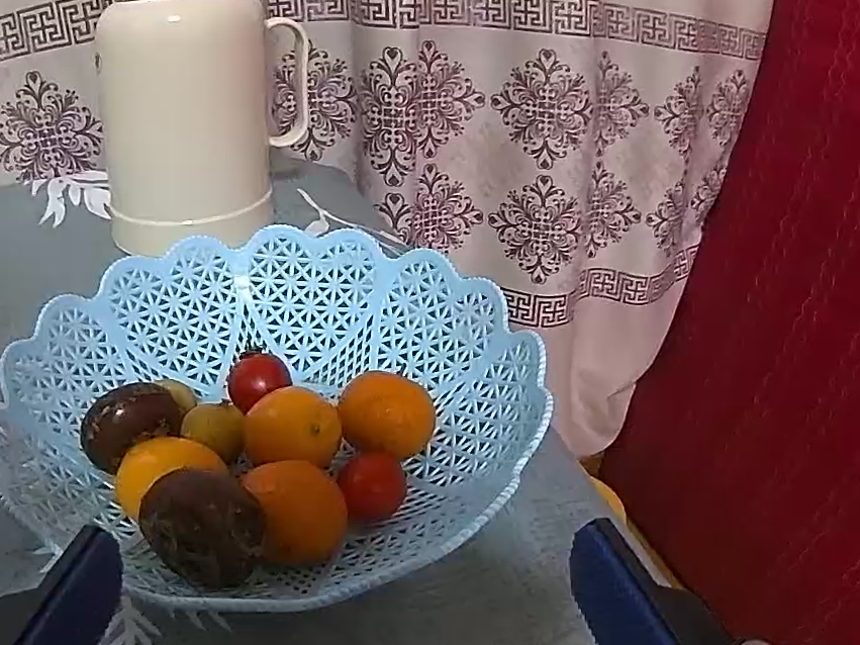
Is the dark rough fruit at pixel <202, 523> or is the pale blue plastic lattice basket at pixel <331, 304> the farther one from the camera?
the pale blue plastic lattice basket
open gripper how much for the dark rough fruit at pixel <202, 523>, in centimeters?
4.0 centimeters
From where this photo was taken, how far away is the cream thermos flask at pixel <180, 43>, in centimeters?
34.8 centimeters
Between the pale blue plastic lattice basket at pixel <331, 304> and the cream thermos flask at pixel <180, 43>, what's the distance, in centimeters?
20.0 centimeters
